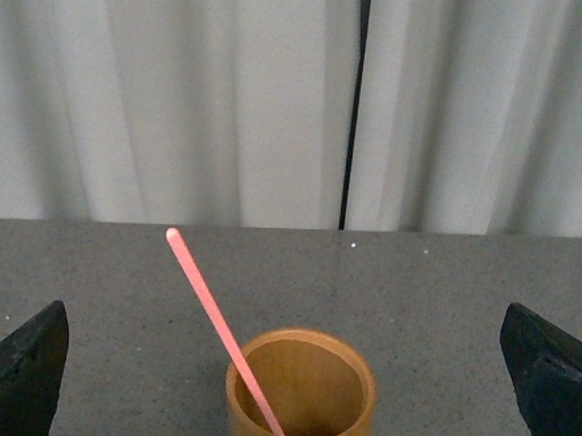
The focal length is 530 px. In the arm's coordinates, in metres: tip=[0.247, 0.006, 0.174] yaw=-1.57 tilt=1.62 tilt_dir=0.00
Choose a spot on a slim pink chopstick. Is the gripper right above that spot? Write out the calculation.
Slim pink chopstick: at (182, 252)
Spot straight below the gripper: below the picture
Gap right in the picture ≈ -0.035 m
Gap up in the picture ≈ 0.140 m
Picture right, in the arm's axes = (cos(yaw), sin(yaw)) = (cos(-1.57), sin(-1.57)) = (0.001, -1.000)
Picture up, in the arm's axes = (-sin(yaw), cos(yaw)) = (1.000, 0.001)
Move = gap right * picture right + gap up * picture up = -0.035 * (0.001, -1.000) + 0.140 * (1.000, 0.001) = (0.140, 0.035) m
New position = tip + move = (0.247, 0.006) + (0.140, 0.035) = (0.387, 0.041) m
Length of the move = sqrt(0.140^2 + 0.035^2) = 0.144 m
Lined up (within 0.02 m)? 0.144 >= 0.02, so no
